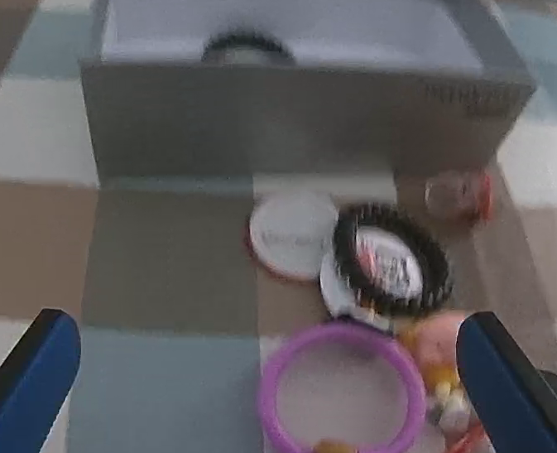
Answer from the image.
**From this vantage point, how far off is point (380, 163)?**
Roughly 21.6 cm from the viewpoint.

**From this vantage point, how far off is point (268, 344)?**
Roughly 17.4 cm from the viewpoint.

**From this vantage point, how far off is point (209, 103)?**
Roughly 17.3 cm from the viewpoint.

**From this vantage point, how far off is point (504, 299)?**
Roughly 19.8 cm from the viewpoint.

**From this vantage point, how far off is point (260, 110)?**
Roughly 18.0 cm from the viewpoint.

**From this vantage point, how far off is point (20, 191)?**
Roughly 18.9 cm from the viewpoint.

